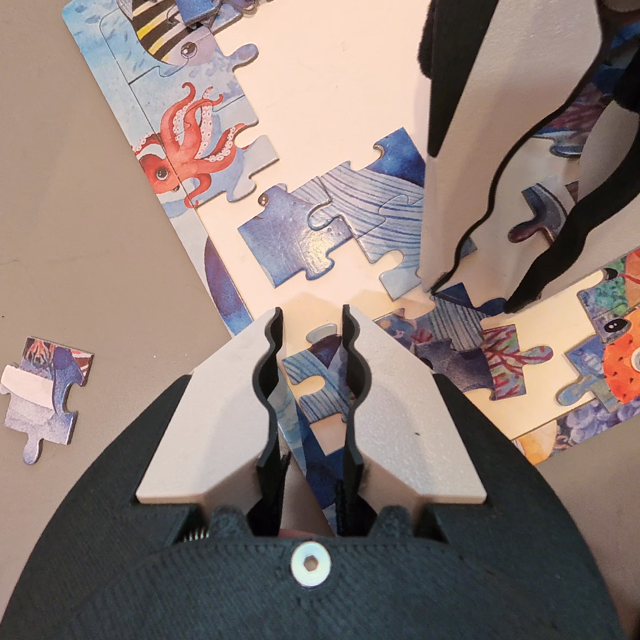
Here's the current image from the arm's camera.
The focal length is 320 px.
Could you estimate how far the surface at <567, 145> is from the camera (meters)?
0.158 m
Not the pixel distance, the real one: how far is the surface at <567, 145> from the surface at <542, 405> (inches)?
4.8 in
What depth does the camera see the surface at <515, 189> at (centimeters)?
15.7 cm
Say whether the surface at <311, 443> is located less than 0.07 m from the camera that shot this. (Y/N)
N
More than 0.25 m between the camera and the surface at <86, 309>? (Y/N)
N
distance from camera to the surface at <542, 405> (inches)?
5.9 in
